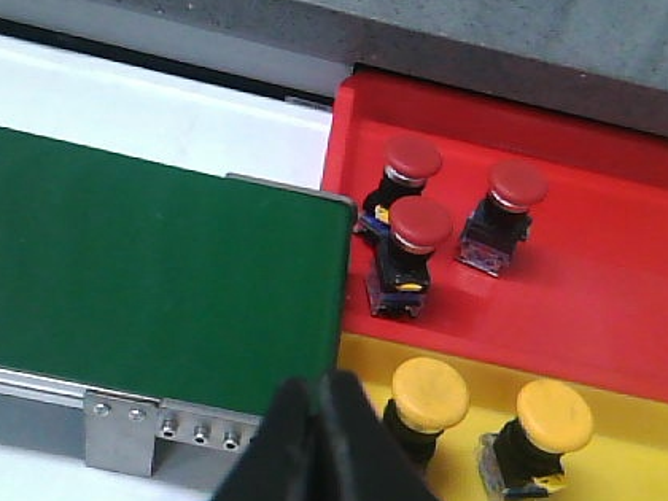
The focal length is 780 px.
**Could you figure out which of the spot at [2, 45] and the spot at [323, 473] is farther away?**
the spot at [2, 45]

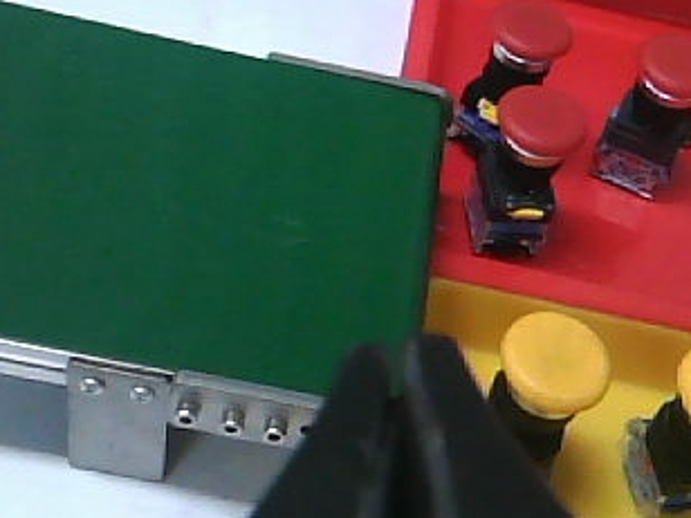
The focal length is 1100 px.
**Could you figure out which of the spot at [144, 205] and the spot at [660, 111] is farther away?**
the spot at [660, 111]

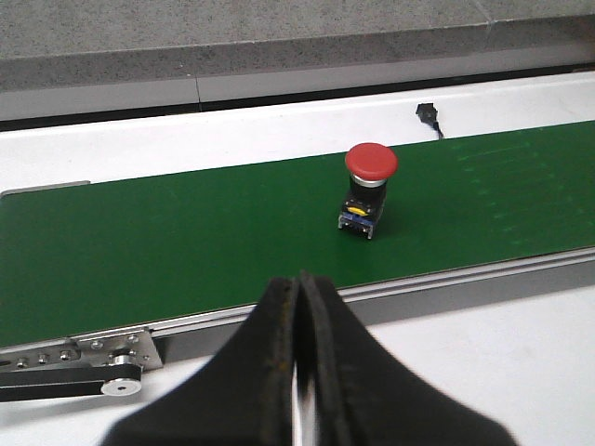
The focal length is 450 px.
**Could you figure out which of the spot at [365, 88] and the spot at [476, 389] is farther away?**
the spot at [365, 88]

